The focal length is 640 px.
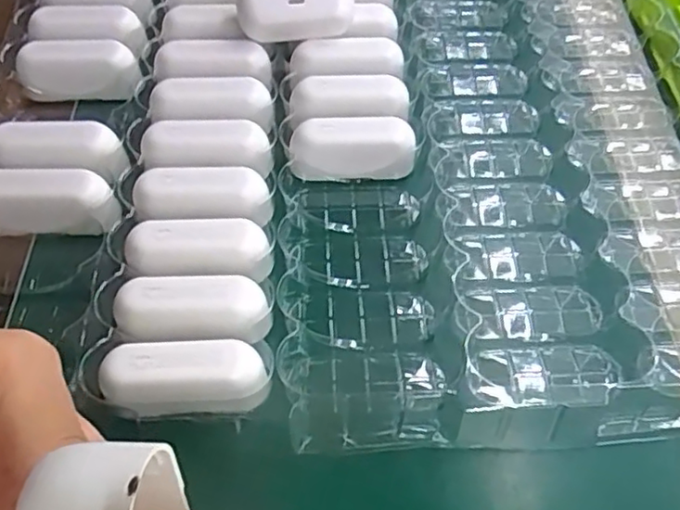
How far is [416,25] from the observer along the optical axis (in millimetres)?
388

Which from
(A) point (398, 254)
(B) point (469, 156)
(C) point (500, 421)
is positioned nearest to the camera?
(C) point (500, 421)

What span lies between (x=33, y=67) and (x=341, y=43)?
16.8 centimetres

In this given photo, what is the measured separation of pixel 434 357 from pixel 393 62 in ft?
0.544

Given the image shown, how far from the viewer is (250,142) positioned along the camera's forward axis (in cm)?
31.7

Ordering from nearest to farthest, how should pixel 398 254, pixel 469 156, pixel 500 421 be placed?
1. pixel 500 421
2. pixel 398 254
3. pixel 469 156

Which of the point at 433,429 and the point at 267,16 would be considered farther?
the point at 267,16

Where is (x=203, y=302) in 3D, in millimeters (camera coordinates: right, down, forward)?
(-56, 20, 260)

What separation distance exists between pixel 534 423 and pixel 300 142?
0.549ft

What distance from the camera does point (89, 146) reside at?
31.0cm

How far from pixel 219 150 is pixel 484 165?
139 mm

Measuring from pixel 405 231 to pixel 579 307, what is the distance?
0.089 m

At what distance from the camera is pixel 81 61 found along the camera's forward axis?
0.343 meters

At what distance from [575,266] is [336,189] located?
124mm

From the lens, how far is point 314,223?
310 millimetres

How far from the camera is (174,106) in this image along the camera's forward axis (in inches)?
12.86

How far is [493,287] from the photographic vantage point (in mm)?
298

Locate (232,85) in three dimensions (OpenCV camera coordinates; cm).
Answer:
(-5.7, -8.9, 33.4)

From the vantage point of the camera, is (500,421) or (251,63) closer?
(500,421)

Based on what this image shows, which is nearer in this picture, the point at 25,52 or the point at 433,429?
the point at 433,429

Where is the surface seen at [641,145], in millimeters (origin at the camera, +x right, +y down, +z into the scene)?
(164, -60, 346)

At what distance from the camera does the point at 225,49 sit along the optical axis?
1.148 feet

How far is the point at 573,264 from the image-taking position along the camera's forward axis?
30.6 cm
